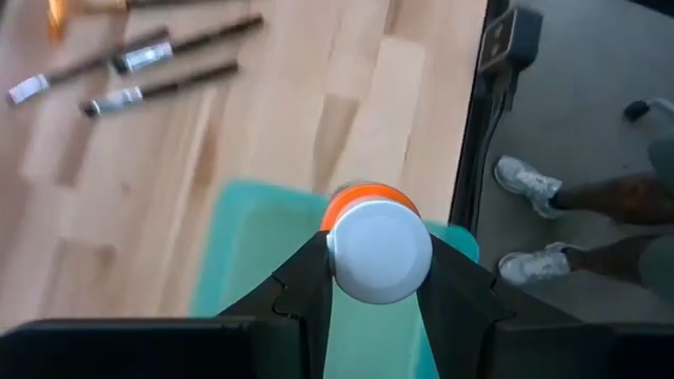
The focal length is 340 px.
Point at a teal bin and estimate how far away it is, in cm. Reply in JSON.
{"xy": [265, 221], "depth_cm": 29.5}
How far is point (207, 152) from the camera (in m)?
0.294
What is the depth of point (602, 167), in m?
1.269
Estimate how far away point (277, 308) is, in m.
0.061
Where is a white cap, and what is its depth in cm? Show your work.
Location: (380, 247)
Edges: (371, 201), (390, 302)
Apparent size = √((390 − 371)² + (302 − 201)²) = 103 px
True size ≈ 2.7 cm
Distance from the camera = focal length × true size ÷ apparent size = 340 × 2.7 ÷ 103 = 8.9 cm
